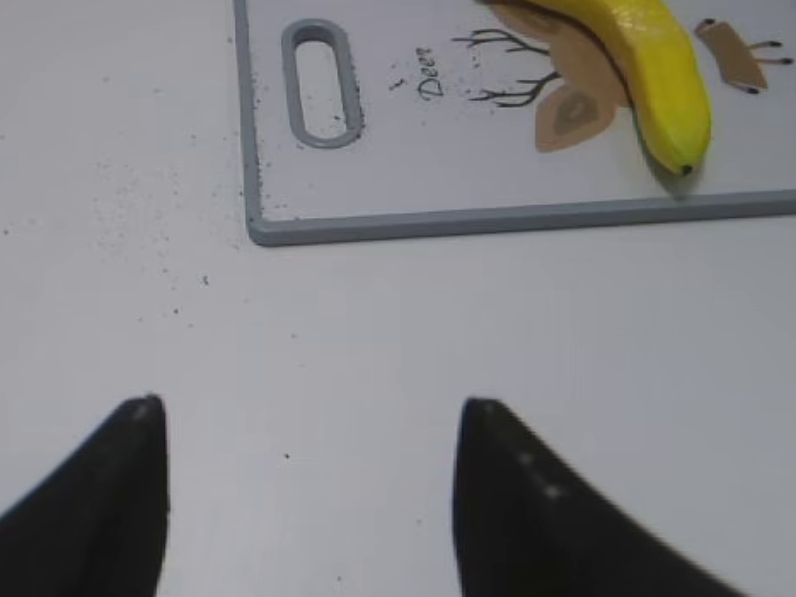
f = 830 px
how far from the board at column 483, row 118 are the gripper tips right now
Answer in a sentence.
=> Right now, the board is 37.4 centimeters from the gripper tips.
